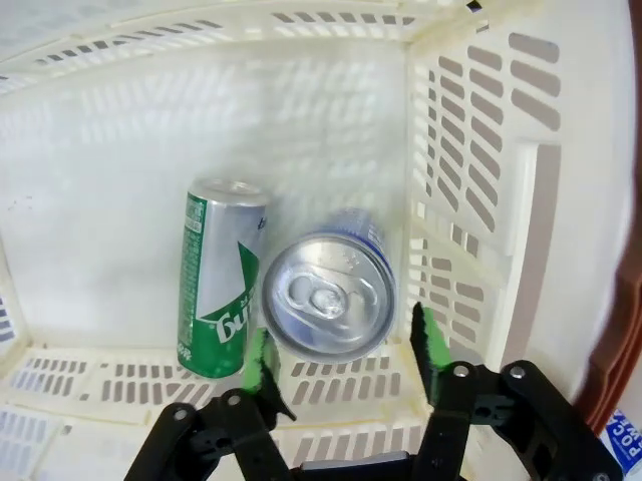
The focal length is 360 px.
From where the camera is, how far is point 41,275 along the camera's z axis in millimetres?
254

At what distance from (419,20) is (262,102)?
116mm

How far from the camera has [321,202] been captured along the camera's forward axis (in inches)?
10.07

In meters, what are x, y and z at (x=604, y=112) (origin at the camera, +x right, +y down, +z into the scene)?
(0.076, -0.036, 0.072)

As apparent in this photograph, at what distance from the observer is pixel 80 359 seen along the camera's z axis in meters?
0.263

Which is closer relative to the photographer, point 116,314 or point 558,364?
point 558,364

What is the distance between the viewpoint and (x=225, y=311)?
225mm

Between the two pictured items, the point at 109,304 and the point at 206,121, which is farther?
the point at 109,304

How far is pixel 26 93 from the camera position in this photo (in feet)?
0.666

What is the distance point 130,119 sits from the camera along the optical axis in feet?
0.734

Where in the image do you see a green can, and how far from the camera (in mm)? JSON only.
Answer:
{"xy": [216, 285], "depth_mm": 217}

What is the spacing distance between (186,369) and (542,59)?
273 millimetres

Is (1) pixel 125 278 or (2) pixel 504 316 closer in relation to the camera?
(2) pixel 504 316

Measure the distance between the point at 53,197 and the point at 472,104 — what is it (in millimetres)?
299

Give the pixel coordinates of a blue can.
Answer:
(326, 295)

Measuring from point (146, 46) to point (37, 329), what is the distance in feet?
0.907

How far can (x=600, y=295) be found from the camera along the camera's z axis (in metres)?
0.081

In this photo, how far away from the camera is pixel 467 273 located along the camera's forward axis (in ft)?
0.572

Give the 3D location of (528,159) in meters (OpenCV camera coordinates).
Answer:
(0.075, -0.031, 0.116)
